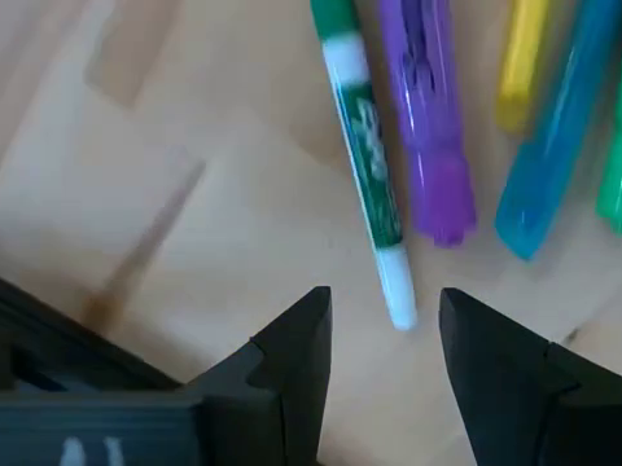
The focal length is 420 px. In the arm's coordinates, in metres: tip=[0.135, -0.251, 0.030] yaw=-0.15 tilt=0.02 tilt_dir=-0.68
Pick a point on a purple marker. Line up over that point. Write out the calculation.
Purple marker: at (452, 218)
Spot straight below the gripper: (383, 262)
Error right in the picture ≈ 0.020 m
Error up in the picture ≈ 0.017 m
Picture right, in the arm's axes = (cos(yaw), sin(yaw)) = (cos(-0.15), sin(-0.15)) = (0.989, -0.149)
Picture up, in the arm's axes = (-sin(yaw), cos(yaw)) = (0.149, 0.989)
Move = error right × picture right + error up × picture up = 0.020 × (0.989, -0.149) + 0.017 × (0.149, 0.989) = (0.022, 0.014) m
Target = tip + move = (0.135, -0.251) + (0.022, 0.014) = (0.157, -0.237) m
Length of the move = √(0.022² + 0.014²) = 0.026 m
Lined up to begin with (within 0.02 m)? 0.026 ≥ 0.02, so no
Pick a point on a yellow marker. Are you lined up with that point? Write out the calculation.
Yellow marker: at (516, 84)
Spot straight below the gripper: (383, 262)
Error right in the picture ≈ 0.035 m
Error up in the picture ≈ 0.055 m
Picture right, in the arm's axes = (cos(yaw), sin(yaw)) = (cos(-0.15), sin(-0.15)) = (0.989, -0.149)
Picture up, in the arm's axes = (-sin(yaw), cos(yaw)) = (0.149, 0.989)
Move = error right × picture right + error up × picture up = 0.035 × (0.989, -0.149) + 0.055 × (0.149, 0.989) = (0.043, 0.049) m
Target = tip + move = (0.135, -0.251) + (0.043, 0.049) = (0.178, -0.202) m
Length of the move = √(0.043² + 0.049²) = 0.065 m
Lined up (within 0.02 m)? 0.065 ≥ 0.02, so no
